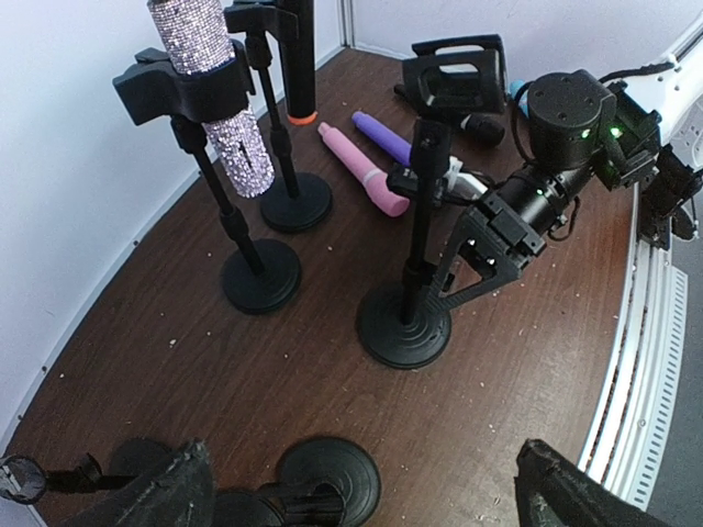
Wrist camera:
With only leftward moves allowed in the camera's view, which of the glitter microphone at x=191, y=26 or the black microphone at x=297, y=52 should be moved to close the gap between them?
the black microphone

Of the two ends of the x-interval covering the glitter microphone at x=191, y=26 and the black microphone at x=297, y=52, which, right or left, is set by the black microphone at x=297, y=52?
right

Suppose a depth sensor read the glitter microphone at x=191, y=26 as exactly as far away as the black microphone at x=297, y=52, and the reading for the black microphone at x=297, y=52 was accurate. Was the reading for the glitter microphone at x=191, y=26 too high or too low?
too high

